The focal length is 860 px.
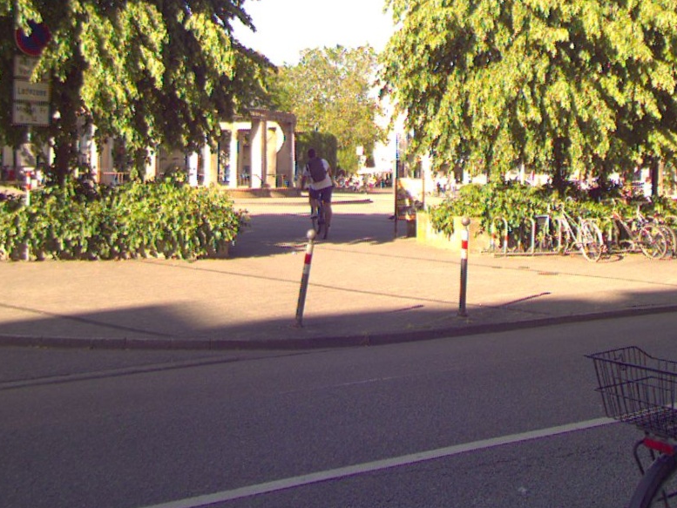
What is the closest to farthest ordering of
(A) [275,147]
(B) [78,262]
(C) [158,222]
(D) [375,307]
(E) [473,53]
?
(D) [375,307] → (B) [78,262] → (C) [158,222] → (E) [473,53] → (A) [275,147]

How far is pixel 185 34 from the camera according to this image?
14.1 metres

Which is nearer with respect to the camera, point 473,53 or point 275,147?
point 473,53

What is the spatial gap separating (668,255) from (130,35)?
11921 mm

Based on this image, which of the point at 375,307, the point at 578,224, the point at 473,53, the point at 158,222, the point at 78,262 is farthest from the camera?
the point at 473,53

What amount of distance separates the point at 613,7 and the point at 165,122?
8.63 m

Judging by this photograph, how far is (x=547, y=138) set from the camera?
649 inches

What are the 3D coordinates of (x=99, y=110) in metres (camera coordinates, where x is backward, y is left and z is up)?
(-13.74, 3.85, 2.23)

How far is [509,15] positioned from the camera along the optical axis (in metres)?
15.2

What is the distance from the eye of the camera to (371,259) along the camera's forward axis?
1392 cm

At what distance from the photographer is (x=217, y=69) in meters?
14.1

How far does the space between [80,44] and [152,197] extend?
3039 millimetres

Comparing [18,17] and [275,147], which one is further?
[275,147]

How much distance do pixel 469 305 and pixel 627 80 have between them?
828 centimetres

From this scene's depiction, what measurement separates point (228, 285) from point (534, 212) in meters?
7.35

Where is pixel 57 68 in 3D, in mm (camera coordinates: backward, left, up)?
(-14118, 4672, 2969)

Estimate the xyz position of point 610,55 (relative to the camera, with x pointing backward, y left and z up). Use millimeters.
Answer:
(-16335, -5298, 3703)

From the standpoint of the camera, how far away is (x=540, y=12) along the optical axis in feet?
51.2

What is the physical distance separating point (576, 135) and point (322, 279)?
6.35 meters

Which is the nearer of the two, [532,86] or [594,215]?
[532,86]

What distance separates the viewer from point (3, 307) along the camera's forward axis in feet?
30.1

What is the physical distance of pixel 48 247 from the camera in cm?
1374

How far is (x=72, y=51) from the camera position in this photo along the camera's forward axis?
13491mm
